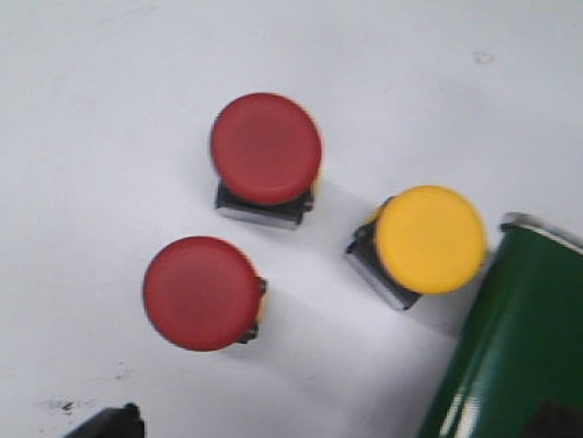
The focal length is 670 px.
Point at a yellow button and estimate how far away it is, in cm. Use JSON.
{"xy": [432, 239], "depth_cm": 23.2}
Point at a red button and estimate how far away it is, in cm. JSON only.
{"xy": [264, 142], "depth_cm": 22.8}
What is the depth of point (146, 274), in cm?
22.3
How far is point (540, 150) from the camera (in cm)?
31.9
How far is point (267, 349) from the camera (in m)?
0.30
